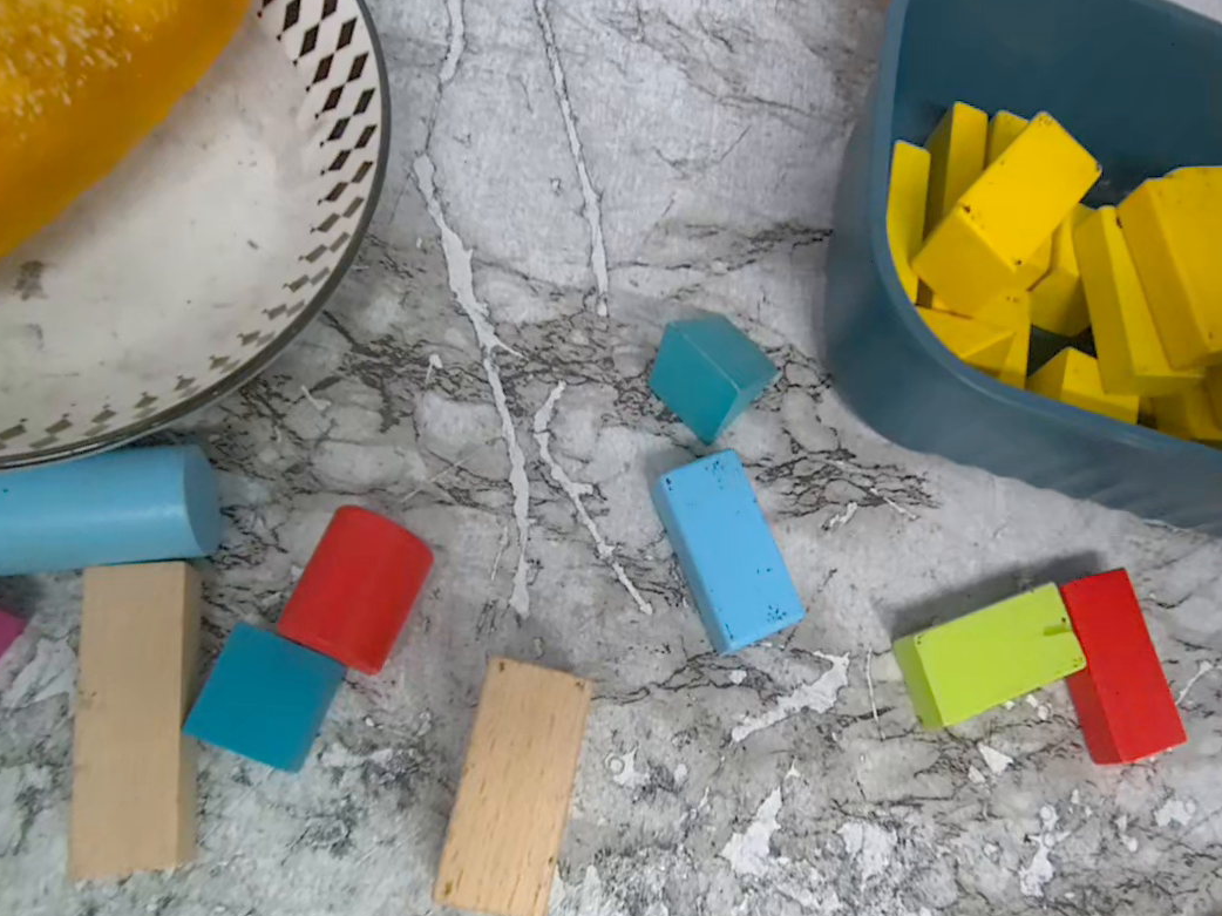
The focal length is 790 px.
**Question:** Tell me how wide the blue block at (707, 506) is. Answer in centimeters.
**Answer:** About 3.0 centimeters

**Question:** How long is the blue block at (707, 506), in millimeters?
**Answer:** About 56 millimeters

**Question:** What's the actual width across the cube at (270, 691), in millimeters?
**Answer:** About 30 millimeters

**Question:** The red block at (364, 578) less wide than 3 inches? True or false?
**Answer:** True

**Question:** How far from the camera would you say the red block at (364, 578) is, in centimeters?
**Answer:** About 20.8 centimeters

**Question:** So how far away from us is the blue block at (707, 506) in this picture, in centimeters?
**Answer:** About 24.6 centimeters

